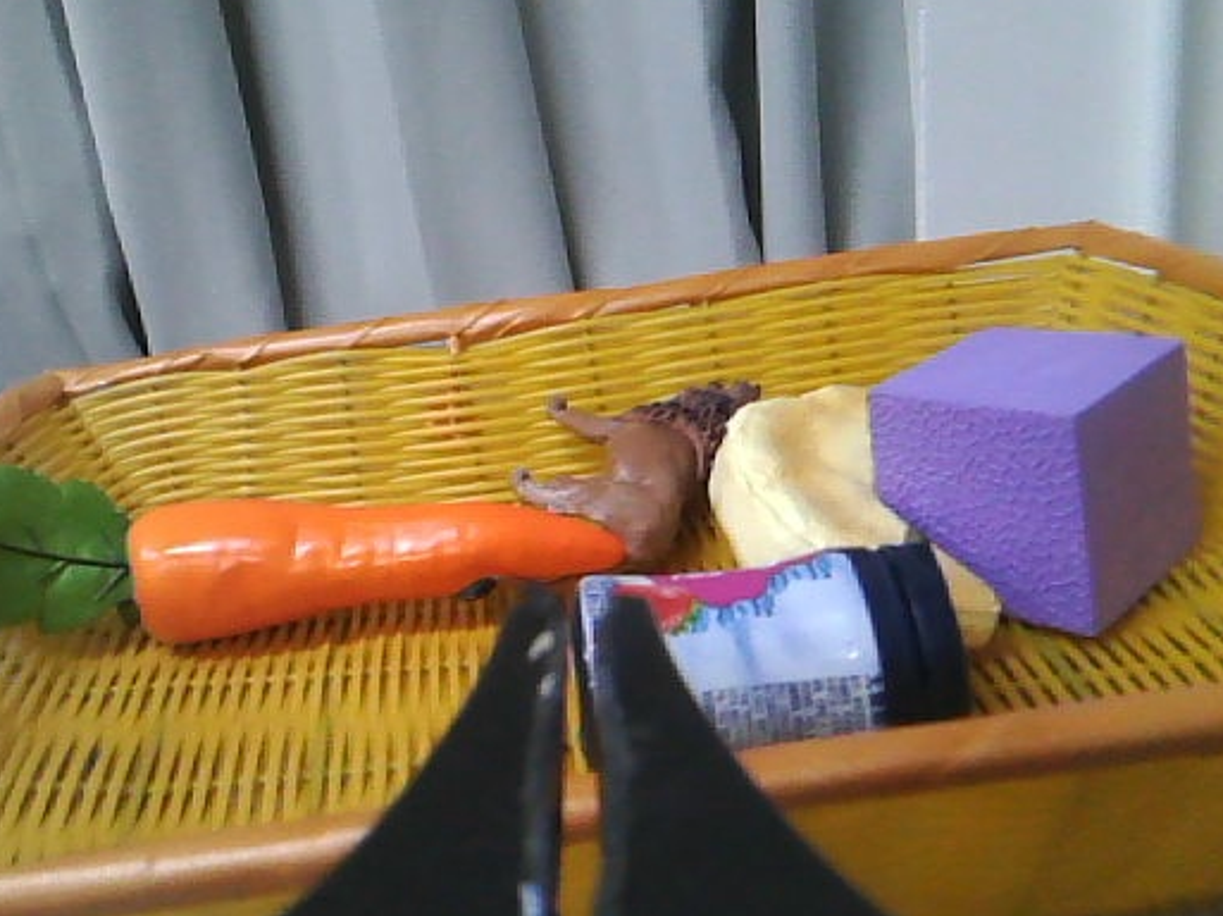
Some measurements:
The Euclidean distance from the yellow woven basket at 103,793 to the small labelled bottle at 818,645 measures 7 in.
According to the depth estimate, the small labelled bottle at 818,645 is 9 in from the camera.
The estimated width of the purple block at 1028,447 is 3 in.
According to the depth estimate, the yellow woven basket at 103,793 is 11 in from the camera.
